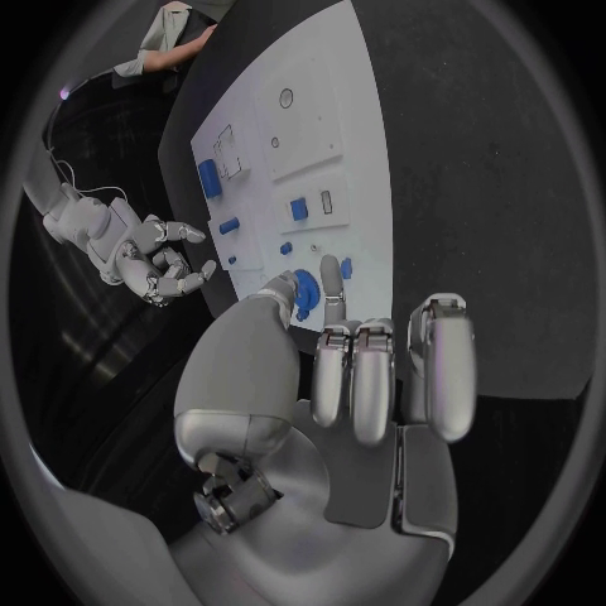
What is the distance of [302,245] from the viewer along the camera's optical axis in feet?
0.81

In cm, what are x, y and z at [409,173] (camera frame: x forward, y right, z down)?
(13.9, 10.6, -10.8)

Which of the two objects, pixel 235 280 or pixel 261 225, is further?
pixel 235 280

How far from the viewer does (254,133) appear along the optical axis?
0.650ft

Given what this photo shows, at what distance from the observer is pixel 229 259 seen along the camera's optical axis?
12.80 inches

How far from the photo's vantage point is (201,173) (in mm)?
249

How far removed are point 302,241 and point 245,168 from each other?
130mm

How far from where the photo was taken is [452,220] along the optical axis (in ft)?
0.43

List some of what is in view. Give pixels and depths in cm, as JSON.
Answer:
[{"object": "board", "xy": [316, 114], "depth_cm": 14.6}, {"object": "gear", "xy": [303, 294], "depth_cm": 26.5}]

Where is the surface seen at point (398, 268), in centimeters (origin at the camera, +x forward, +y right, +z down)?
(19.0, 11.1, -3.6)

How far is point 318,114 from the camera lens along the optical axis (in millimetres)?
145

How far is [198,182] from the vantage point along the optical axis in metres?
0.33

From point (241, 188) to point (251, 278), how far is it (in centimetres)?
14.9

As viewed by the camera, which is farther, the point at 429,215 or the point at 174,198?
the point at 174,198

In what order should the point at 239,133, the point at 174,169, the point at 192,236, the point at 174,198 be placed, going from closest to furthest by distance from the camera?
the point at 239,133
the point at 192,236
the point at 174,169
the point at 174,198

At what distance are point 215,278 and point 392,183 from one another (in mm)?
490

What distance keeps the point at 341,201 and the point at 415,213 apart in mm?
85

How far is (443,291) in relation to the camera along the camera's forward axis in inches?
6.47
